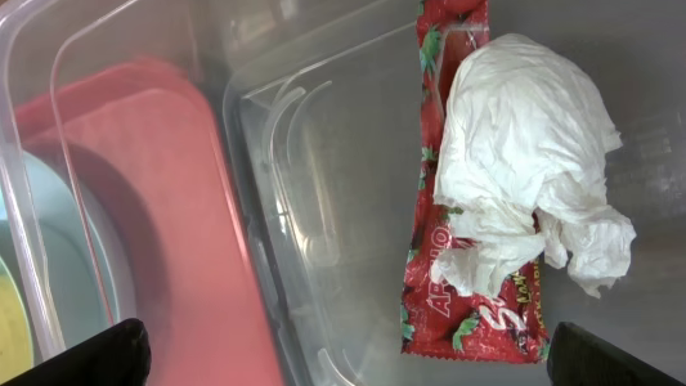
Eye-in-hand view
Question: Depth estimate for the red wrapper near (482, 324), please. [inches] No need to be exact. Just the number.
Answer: 6

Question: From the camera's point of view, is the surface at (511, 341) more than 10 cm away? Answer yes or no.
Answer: Yes.

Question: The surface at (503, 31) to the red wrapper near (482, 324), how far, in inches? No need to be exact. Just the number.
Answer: 4

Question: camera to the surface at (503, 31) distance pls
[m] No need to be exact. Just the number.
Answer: 0.16

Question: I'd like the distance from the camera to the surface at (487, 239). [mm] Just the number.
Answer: 135

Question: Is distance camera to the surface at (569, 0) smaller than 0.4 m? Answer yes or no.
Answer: Yes.

